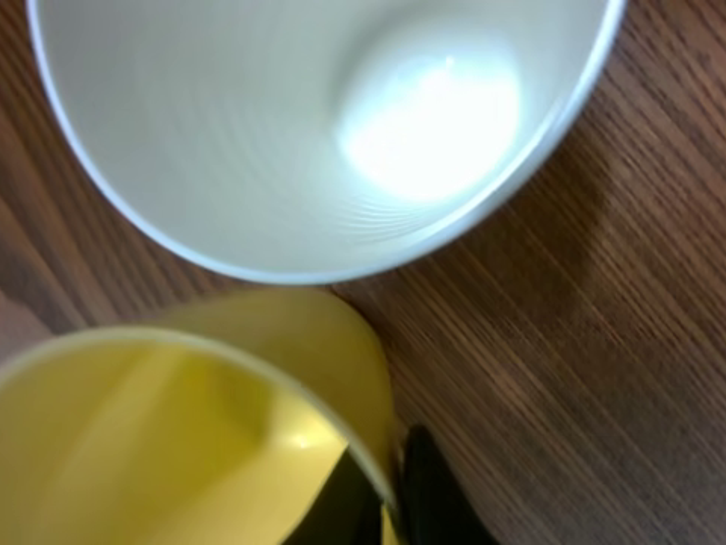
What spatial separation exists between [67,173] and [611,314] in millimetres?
187

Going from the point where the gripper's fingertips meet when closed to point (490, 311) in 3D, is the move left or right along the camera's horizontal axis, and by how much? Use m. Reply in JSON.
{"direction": "right", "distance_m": 0.031}

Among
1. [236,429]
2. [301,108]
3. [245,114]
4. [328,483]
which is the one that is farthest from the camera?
[236,429]

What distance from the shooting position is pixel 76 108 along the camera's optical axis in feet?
0.240

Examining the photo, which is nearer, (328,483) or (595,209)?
(328,483)

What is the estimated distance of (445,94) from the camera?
13.3 cm

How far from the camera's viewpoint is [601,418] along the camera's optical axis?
133 millimetres

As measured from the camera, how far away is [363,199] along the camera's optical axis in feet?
0.456

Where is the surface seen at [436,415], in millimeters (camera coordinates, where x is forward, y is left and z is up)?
(150, -23, -44)

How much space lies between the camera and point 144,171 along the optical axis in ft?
0.255

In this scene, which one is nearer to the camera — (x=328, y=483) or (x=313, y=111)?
(x=328, y=483)

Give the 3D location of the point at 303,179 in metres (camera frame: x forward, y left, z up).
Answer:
(0.118, 0.014, 0.022)

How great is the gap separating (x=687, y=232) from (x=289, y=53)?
11.1 centimetres

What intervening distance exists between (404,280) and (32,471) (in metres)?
0.099

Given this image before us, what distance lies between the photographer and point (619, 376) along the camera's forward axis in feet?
0.426

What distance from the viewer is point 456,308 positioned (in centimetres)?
14.3

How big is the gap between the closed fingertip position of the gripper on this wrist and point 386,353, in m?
0.058

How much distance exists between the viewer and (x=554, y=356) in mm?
135

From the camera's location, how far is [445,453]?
15.1 cm

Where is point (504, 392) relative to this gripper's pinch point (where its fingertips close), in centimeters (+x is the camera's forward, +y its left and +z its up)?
(4.7, -3.6, -0.1)

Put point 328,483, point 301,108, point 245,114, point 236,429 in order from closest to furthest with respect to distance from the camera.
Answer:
point 328,483, point 245,114, point 301,108, point 236,429

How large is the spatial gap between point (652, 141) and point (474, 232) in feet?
0.166

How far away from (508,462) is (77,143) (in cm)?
13.4

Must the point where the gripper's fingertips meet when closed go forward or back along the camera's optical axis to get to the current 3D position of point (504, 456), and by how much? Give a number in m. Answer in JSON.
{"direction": "forward", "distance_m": 0.050}

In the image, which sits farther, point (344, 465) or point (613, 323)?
point (613, 323)

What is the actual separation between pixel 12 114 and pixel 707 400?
9.68 inches

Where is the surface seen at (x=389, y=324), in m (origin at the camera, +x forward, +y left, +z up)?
(0.151, -0.008, -0.016)
